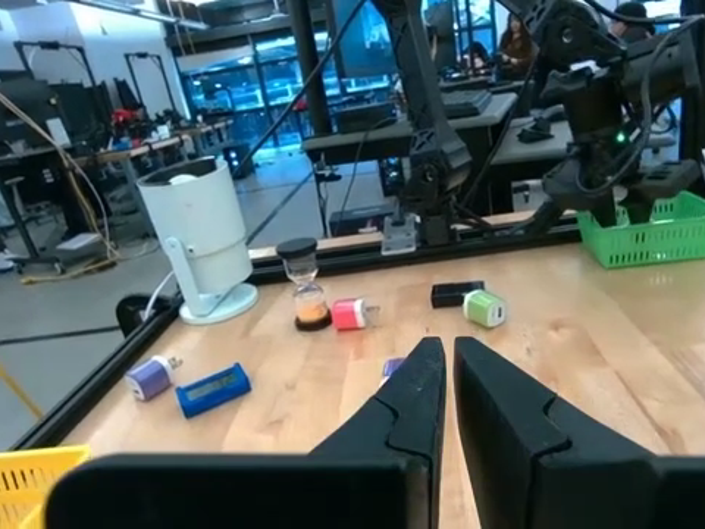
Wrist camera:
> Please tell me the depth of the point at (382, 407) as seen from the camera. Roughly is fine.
About 7 cm.
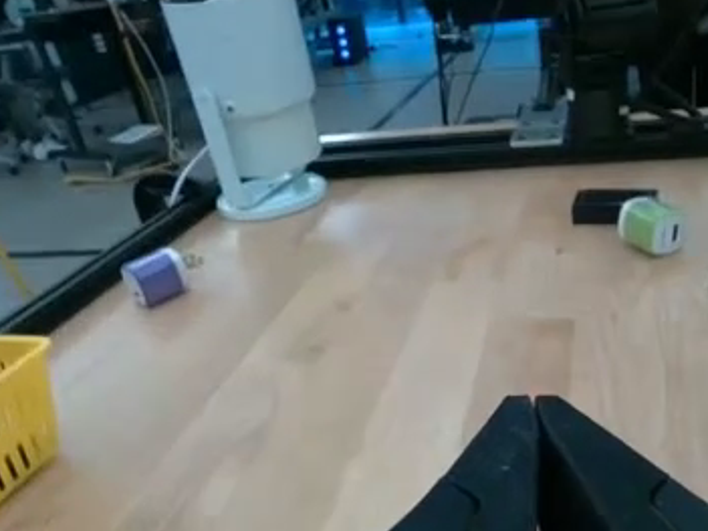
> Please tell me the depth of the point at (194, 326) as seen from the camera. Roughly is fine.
About 45 cm.
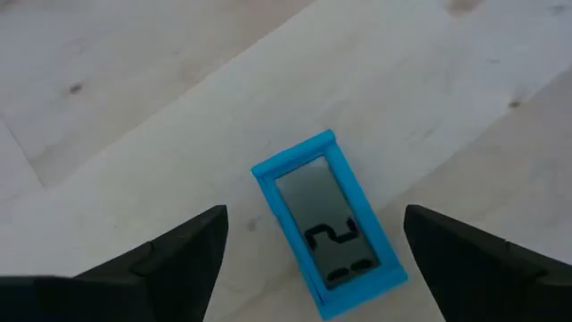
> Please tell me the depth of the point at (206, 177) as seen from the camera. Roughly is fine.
About 13 cm.
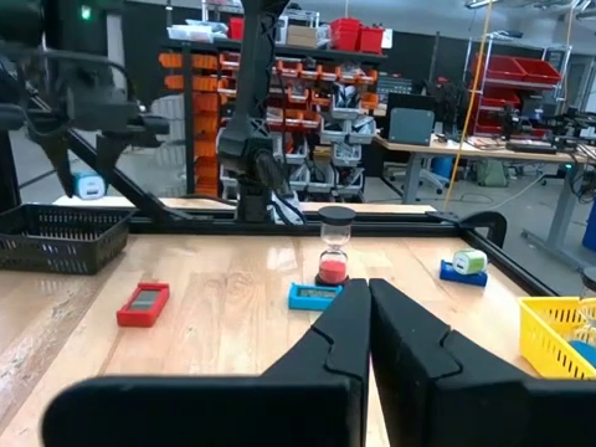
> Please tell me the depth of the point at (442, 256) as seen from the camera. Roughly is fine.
About 62 cm.
